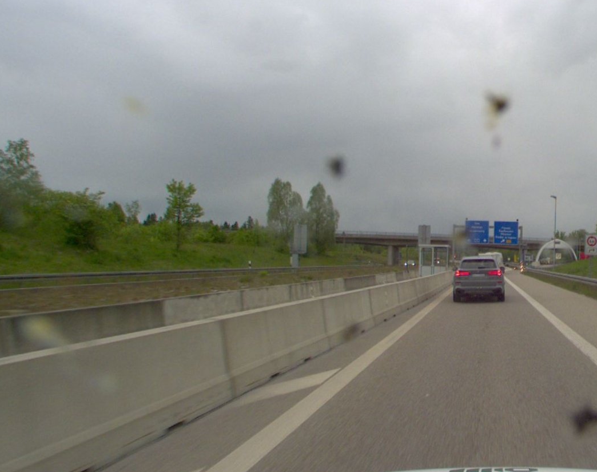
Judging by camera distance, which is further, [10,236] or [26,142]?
[26,142]

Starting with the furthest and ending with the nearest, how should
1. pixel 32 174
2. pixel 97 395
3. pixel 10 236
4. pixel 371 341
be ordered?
pixel 32 174 > pixel 10 236 > pixel 371 341 > pixel 97 395

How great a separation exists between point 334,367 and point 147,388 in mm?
3273

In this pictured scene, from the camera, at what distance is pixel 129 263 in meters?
46.2

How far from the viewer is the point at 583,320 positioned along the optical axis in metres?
12.4

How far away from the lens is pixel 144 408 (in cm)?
539

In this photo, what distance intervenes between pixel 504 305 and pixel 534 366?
11.0 metres

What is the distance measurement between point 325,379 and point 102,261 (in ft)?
125

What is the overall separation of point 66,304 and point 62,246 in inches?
1411

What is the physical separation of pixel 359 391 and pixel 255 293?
32.5 feet

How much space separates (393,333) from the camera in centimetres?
1173

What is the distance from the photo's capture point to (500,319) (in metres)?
13.7

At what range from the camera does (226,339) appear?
6907mm

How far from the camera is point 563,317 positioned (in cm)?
1342

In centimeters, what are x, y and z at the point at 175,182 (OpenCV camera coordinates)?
(-1036, -493, 5920)

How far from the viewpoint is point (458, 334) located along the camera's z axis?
437 inches

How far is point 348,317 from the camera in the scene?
1154cm

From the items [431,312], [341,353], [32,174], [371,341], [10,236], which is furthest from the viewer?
[32,174]

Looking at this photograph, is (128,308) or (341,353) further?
(128,308)

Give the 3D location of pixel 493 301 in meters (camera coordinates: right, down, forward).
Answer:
(7.19, 2.41, 19.68)

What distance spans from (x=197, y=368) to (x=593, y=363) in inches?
206

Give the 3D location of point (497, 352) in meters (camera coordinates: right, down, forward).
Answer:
(3.20, 1.88, 8.53)

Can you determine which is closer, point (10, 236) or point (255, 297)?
point (255, 297)
